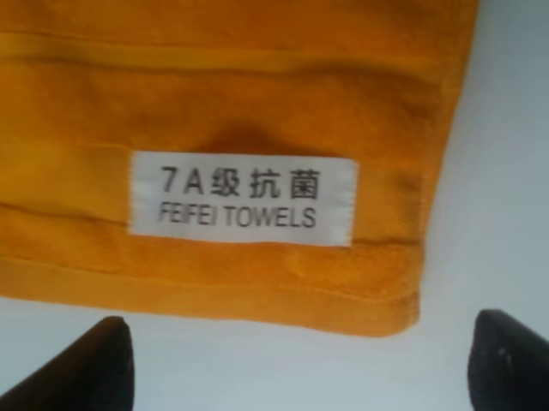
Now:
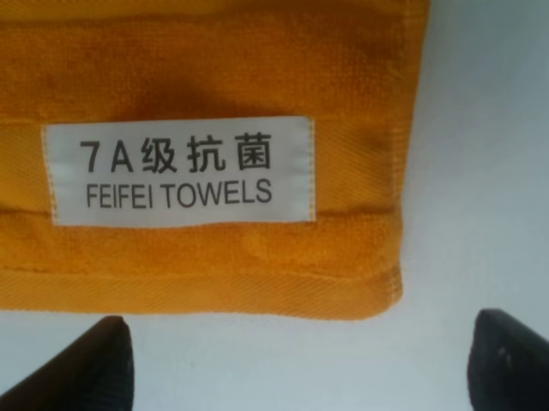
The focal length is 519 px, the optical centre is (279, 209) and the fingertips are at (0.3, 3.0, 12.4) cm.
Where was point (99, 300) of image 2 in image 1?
[155, 302]
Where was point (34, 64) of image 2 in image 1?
[133, 102]
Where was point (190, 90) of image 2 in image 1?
[258, 131]
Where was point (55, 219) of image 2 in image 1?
[129, 229]
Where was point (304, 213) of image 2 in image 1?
[341, 239]
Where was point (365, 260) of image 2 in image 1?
[389, 285]
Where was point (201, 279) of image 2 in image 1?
[244, 290]
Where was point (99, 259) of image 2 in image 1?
[161, 266]
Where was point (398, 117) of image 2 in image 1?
[429, 166]
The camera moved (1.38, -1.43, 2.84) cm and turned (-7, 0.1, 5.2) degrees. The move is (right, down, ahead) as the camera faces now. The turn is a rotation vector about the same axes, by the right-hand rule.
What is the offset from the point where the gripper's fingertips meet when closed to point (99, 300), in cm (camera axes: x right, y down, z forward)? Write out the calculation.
Same point in image 1: (155, 302)
Lens distortion: small
Without the rotation = (155, 302) rotated by (7, -0.1, -5.2) degrees = (162, 248)
Parallax in x = 162 − 99 = 63 px
Pixels from centre = 162 − 279 = -117 px
Depth = (focal length × move right − pixels from centre × move ahead) ÷ parallax = (519 × 1.38 − (-117) × 2.84) ÷ 63 = (716.22 − (-332.28)) ÷ 63 = 1048.5 ÷ 63 = 16.6 cm
Right of the camera = (x − centre x) × depth ÷ focal length = (99 − 279) × 16.6 ÷ 519 = -5.8 cm
Down from the camera = (y − centre y) × depth ÷ focal length = (300 − 209) × 16.6 ÷ 519 = 2.9 cm
From the fingertips = (right, down, depth) − fingertips = (-5.8, 2.9, 16.6) − (0.3, 3.0, 12.4) = (-6.1, -0.1, 4.2) cm
Between the fingers? no
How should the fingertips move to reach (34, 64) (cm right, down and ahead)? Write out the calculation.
Same point in image 1: (133, 102)
Lens distortion: small
Without the rotation = (133, 102) rotated by (7, -0.1, -5.2) degrees = (115, 48)
Parallax in x = 115 − 34 = 81 px
Pixels from centre = 115 − 279 = -164 px
Depth = (focal length × move right − pixels from centre × move ahead) ÷ parallax = (519 × 1.38 − (-164) × 2.84) ÷ 81 = (716.22 − (-465.76)) ÷ 81 = 1181.98 ÷ 81 = 14.6 cm
Right of the camera = (x − centre x) × depth ÷ focal length = (34 − 279) × 14.6 ÷ 519 = -6.9 cm
Down from the camera = (y − centre y) × depth ÷ focal length = (64 − 209) × 14.6 ÷ 519 = -4.1 cm
From the fingertips = (right, down, depth) − fingertips = (-6.9, -4.1, 14.6) − (0.3, 3.0, 12.4) = (-7.2, -7.1, 2.2) cm
Between the fingers? no
